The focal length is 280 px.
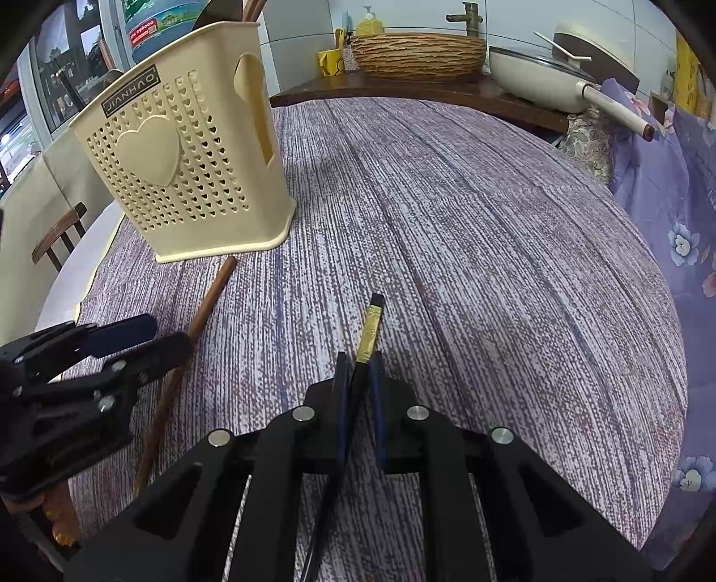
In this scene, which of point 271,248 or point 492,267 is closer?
point 492,267

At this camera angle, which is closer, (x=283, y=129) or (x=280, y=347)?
(x=280, y=347)

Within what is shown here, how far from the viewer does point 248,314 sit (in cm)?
15.5

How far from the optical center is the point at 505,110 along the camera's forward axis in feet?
1.44

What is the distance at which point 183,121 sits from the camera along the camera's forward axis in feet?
0.35

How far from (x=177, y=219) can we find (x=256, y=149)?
8.2 centimetres

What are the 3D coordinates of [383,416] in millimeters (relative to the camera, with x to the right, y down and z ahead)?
(8, 39, 79)

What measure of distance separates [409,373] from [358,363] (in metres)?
0.02

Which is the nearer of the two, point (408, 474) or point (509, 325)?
point (408, 474)

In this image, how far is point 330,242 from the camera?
0.603 feet

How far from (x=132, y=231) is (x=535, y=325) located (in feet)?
1.31

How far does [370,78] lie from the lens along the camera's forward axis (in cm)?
60.3

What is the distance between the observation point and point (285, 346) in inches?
5.48

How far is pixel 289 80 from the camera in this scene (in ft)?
2.20

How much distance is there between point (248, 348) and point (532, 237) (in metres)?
0.20

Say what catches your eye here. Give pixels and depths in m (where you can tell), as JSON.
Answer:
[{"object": "brown wooden chopstick", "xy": [202, 318], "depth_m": 0.152}, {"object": "gold band", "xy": [370, 331]}, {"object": "woven basket", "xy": [416, 52]}, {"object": "wooden chair", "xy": [57, 233]}, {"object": "cream perforated utensil holder", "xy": [188, 175], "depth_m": 0.136}, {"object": "round table", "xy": [492, 233], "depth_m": 0.175}]

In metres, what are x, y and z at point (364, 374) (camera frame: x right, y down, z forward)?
(0.004, 0.039, 0.125)

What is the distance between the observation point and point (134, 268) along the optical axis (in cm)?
20.0
